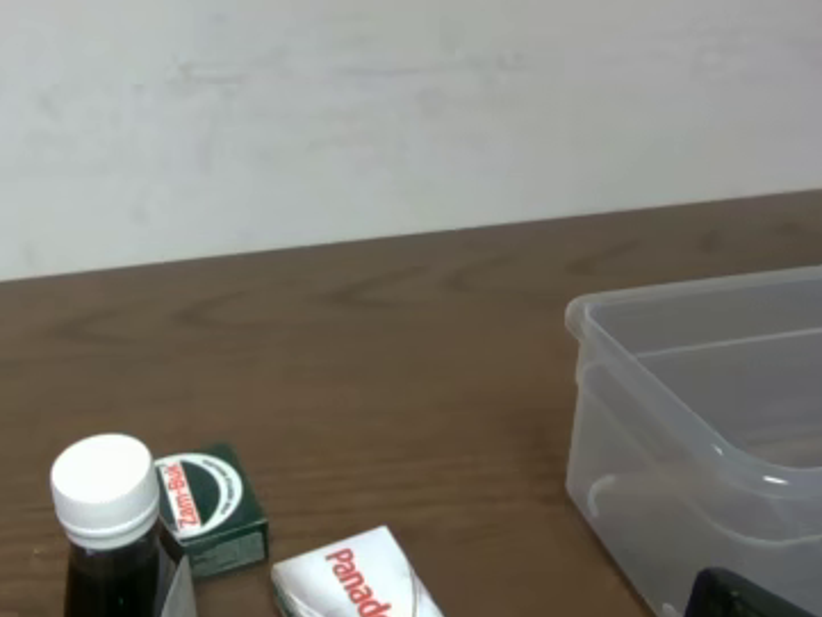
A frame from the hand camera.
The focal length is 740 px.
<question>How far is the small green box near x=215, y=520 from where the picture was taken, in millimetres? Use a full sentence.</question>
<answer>The small green box near x=215, y=520 has a depth from the camera of 313 millimetres.</answer>
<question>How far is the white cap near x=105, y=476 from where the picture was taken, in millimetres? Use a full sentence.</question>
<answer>The white cap near x=105, y=476 has a depth from the camera of 207 millimetres.</answer>
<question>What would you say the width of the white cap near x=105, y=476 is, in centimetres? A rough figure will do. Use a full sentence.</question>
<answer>The width of the white cap near x=105, y=476 is 3 centimetres.</answer>
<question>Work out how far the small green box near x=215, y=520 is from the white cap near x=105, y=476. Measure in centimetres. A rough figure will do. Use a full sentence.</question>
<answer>From the small green box near x=215, y=520 to the white cap near x=105, y=476 it is 11 centimetres.</answer>
